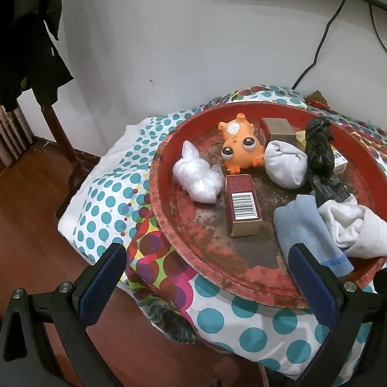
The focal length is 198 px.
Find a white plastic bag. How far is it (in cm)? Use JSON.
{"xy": [197, 179], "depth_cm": 21.6}
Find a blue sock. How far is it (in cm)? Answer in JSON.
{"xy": [307, 230], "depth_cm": 16.4}
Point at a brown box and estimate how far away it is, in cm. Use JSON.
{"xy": [278, 129], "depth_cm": 25.3}
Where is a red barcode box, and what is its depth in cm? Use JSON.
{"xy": [243, 207], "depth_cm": 19.0}
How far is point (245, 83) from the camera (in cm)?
47.0
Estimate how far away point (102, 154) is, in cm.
108.5
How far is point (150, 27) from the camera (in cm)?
42.9
